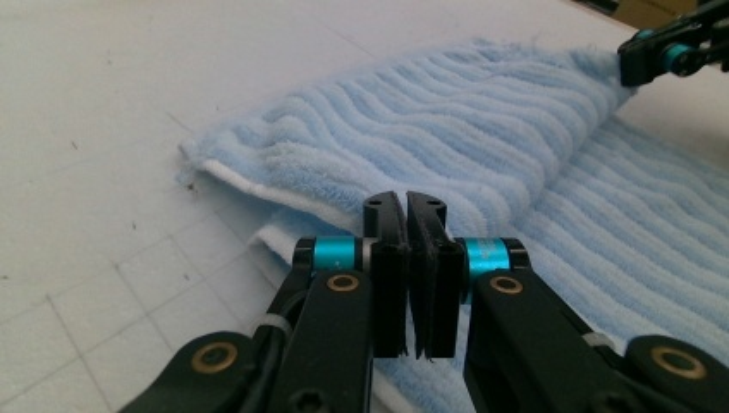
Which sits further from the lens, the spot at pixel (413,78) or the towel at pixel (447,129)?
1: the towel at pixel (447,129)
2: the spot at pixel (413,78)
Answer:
2
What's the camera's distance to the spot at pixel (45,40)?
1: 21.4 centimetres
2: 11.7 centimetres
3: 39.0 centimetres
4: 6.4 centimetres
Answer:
1
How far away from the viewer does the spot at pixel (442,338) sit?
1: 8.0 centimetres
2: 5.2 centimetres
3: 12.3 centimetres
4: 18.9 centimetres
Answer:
1
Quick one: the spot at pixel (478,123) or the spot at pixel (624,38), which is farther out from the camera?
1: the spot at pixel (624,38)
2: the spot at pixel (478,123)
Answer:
1
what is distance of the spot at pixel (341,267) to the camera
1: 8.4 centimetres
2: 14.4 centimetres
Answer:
1
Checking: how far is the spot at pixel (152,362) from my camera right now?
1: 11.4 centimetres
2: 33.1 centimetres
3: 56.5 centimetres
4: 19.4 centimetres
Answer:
1
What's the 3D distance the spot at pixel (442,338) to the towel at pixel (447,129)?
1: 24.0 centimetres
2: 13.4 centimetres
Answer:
2
